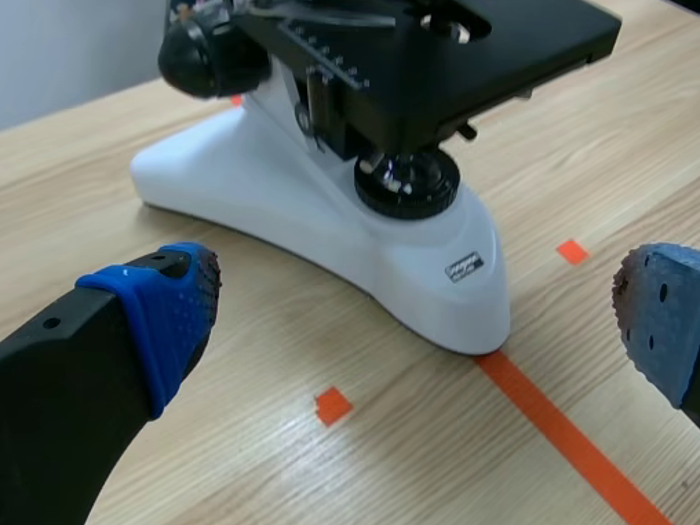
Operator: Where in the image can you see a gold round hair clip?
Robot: I can't see the gold round hair clip here.
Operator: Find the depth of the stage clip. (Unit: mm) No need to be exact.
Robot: 242 millimetres from the camera.
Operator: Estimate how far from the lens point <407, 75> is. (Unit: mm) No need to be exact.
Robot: 215 millimetres, roughly.
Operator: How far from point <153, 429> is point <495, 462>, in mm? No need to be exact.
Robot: It comes to 197 millimetres.
